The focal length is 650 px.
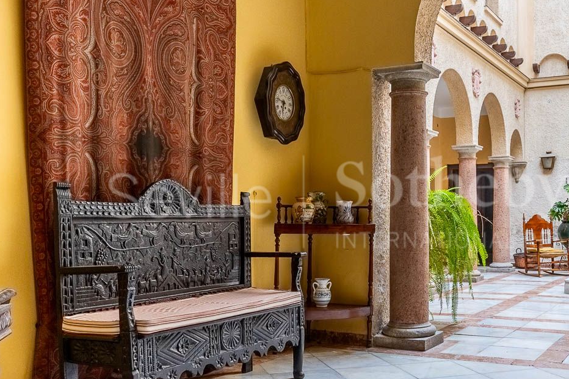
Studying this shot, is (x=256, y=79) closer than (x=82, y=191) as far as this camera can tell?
No

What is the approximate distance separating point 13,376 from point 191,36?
87.6 inches

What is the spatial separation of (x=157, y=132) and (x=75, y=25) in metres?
0.78

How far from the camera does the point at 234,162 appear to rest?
470cm

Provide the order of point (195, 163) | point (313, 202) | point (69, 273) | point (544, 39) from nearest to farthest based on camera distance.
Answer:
1. point (69, 273)
2. point (195, 163)
3. point (313, 202)
4. point (544, 39)

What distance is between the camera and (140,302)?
3752 millimetres

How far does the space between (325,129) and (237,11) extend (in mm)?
1229

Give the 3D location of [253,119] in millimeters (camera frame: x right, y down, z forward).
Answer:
(-216, -518, 4917)

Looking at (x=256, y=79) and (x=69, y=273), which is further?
(x=256, y=79)

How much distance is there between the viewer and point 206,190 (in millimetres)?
4388

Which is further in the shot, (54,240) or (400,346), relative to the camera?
(400,346)

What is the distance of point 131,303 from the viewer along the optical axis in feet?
10.1

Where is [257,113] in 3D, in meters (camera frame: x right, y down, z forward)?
(-0.19, -0.57, 4.97)

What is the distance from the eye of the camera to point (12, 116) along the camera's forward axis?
332 cm

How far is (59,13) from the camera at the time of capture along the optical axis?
3431 millimetres

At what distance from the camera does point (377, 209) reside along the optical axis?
5169 millimetres

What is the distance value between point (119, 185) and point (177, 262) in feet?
1.99

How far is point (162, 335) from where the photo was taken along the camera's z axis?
3197 millimetres

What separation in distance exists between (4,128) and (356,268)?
2.89m

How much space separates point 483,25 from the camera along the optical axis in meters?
10.1

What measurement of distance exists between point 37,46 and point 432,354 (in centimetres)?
331

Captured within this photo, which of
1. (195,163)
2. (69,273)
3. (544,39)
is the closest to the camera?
(69,273)

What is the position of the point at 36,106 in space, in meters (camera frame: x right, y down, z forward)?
(-1.19, -0.40, 3.35)
